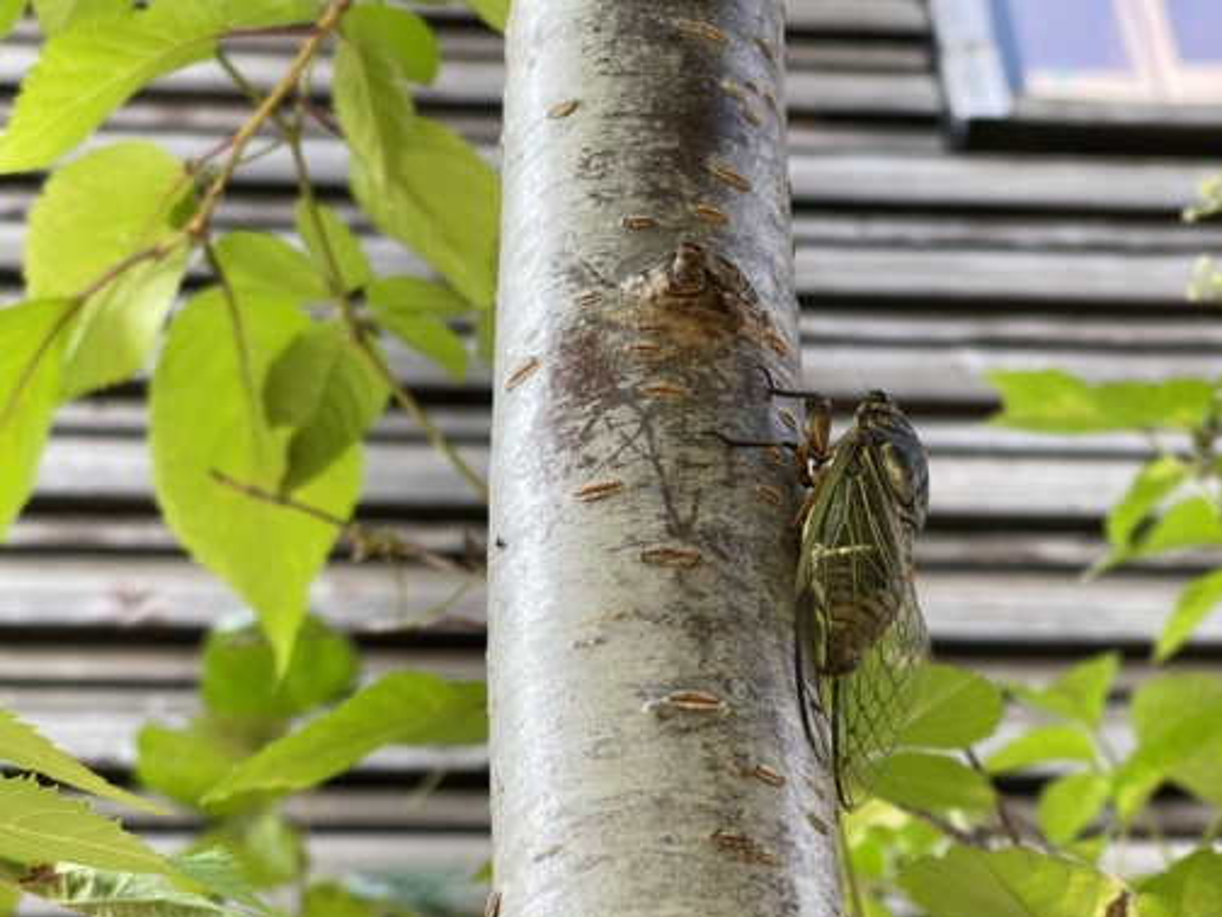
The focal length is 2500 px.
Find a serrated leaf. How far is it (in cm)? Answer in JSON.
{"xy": [243, 454], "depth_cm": 49.8}
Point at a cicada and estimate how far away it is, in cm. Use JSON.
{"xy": [857, 588], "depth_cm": 33.5}
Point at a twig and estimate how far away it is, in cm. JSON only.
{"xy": [352, 530], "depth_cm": 50.8}
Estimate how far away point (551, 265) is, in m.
0.329
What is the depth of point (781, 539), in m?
0.313
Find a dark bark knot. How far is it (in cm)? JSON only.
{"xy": [706, 294], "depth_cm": 31.8}
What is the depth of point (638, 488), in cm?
30.4
